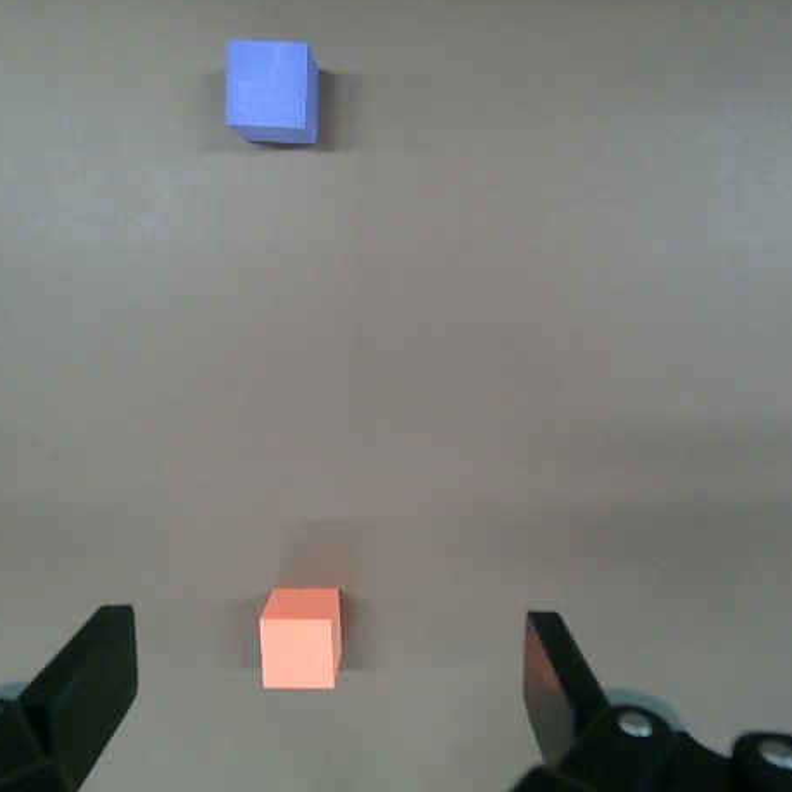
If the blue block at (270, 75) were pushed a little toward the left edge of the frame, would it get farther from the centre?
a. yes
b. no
a. yes
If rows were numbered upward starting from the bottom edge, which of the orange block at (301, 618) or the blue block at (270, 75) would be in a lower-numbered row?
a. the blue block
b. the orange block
b. the orange block
